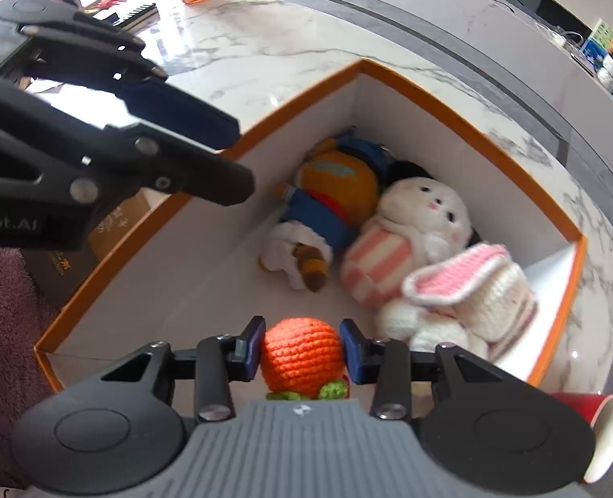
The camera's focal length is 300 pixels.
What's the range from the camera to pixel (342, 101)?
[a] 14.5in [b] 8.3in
b

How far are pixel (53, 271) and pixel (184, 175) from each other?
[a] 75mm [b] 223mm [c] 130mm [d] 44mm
b

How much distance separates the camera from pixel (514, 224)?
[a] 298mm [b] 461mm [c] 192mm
c

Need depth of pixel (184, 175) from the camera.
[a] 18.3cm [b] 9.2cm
b

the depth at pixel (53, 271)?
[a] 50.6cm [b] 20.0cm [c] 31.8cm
b

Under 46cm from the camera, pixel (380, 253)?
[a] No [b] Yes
b

